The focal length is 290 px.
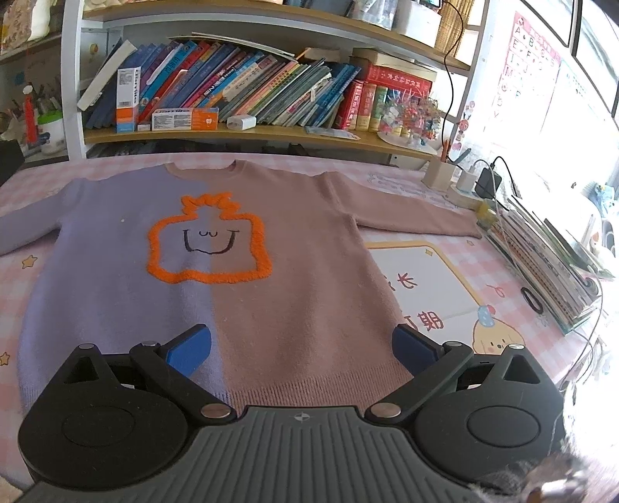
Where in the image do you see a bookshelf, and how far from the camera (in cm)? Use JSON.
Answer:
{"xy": [248, 132], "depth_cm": 57.0}

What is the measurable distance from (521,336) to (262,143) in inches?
31.66

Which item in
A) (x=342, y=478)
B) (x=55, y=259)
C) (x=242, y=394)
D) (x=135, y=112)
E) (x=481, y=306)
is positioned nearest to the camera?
(x=342, y=478)

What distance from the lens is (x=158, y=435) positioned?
4.5cm

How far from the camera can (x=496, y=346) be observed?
0.894ft

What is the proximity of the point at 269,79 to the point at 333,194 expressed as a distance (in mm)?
340

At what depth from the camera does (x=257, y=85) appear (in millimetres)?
566

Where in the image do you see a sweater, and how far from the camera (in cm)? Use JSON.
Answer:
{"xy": [240, 279], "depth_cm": 28.2}

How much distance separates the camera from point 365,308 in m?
0.279

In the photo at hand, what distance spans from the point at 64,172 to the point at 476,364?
0.660 m

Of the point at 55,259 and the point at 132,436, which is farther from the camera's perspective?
the point at 55,259

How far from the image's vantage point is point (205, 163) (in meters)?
0.502

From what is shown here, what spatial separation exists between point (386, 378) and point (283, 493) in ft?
0.683

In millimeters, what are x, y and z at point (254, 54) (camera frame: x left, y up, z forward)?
(98, 437, 503)

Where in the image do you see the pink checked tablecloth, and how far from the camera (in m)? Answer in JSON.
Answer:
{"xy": [457, 294], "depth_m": 0.332}

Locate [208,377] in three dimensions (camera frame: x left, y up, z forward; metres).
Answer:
(0.068, -0.089, 0.195)

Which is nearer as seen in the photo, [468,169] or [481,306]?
[481,306]

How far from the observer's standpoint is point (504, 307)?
0.329 metres

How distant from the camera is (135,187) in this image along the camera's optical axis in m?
0.379

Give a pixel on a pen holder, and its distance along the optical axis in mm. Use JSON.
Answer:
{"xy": [437, 174], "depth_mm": 588}

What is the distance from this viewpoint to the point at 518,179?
0.998 metres
